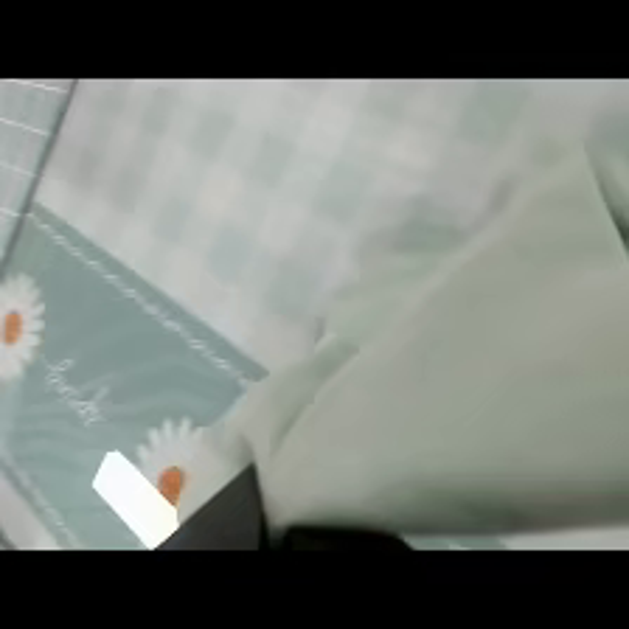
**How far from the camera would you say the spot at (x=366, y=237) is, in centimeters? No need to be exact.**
46 centimeters

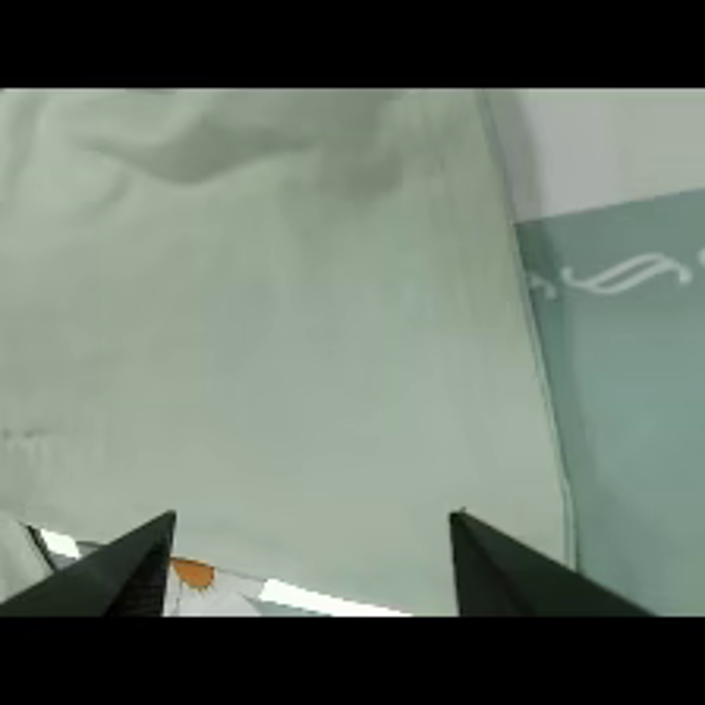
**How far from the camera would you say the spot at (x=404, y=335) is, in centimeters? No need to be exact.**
26 centimeters

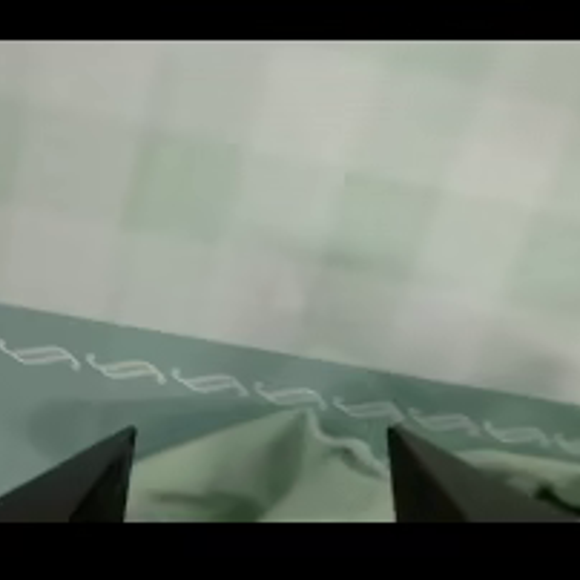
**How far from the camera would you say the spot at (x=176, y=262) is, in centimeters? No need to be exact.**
27 centimeters

